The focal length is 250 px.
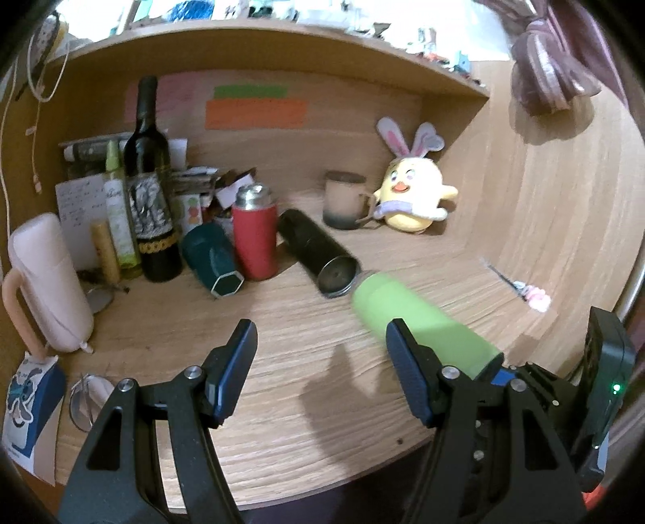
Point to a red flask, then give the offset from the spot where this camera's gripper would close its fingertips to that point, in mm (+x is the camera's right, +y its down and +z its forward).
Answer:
[254, 238], offset (-87, -64, 180)

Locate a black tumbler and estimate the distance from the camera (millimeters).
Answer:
(319, 258), 311 millimeters

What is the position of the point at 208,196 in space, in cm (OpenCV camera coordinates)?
(-18.7, -10.8, 36.7)

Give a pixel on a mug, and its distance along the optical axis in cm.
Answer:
(343, 200), 49.7 cm

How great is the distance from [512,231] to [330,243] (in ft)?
1.21

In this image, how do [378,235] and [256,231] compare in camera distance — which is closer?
[256,231]

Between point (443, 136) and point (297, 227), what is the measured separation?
0.43 metres

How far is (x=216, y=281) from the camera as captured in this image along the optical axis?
27.9 centimetres

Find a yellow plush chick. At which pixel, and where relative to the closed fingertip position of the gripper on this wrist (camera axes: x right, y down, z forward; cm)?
(411, 194), offset (19.1, -17.8, 36.0)

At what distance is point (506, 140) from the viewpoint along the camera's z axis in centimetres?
34.4

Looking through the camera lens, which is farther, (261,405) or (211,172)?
(211,172)

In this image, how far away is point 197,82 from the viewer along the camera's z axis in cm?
34.0

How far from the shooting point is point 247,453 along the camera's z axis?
5.46 inches

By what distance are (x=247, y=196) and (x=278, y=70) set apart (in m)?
0.32

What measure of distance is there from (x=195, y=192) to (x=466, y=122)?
56.9cm

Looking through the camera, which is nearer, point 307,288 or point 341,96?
point 307,288

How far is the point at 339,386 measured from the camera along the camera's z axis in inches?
8.11

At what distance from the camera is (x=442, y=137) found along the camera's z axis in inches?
19.62

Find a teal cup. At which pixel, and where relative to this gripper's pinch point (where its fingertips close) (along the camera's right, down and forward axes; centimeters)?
[212, 260], offset (-13.6, -3.6, 15.5)

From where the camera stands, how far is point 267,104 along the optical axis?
1.373 feet

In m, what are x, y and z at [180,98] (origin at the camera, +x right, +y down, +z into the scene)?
(-0.274, -0.315, 0.343)

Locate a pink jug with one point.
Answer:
(44, 282)

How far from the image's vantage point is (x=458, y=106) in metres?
0.43
